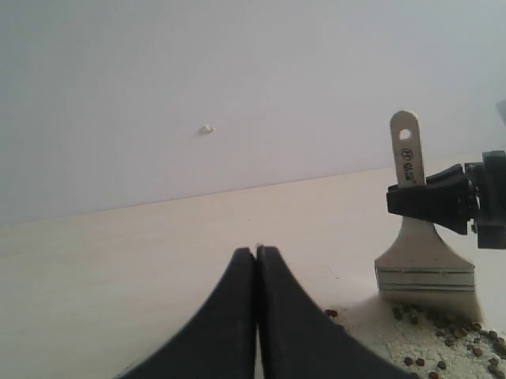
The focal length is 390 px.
The handle located at (409, 158) length? Round it.
7 cm.

Tell me how far into the scene the handle located at (409, 158) sits, measured from the camera. Round it.
34 cm.

